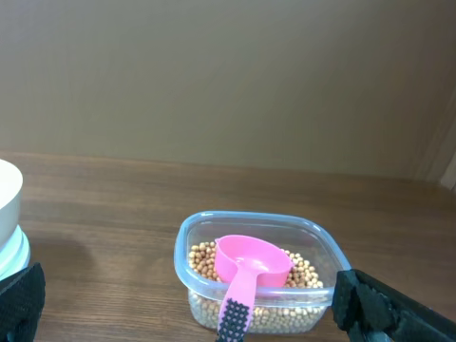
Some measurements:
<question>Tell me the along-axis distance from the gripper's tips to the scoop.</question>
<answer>18.7 cm.</answer>
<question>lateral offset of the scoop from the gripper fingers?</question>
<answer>Right: 4.7 cm.</answer>
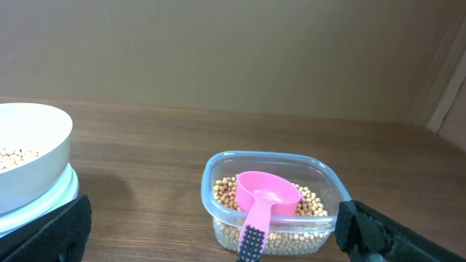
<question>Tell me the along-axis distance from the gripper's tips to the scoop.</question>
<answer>18.1 cm.</answer>
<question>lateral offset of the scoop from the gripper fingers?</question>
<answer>Right: 6.5 cm.</answer>
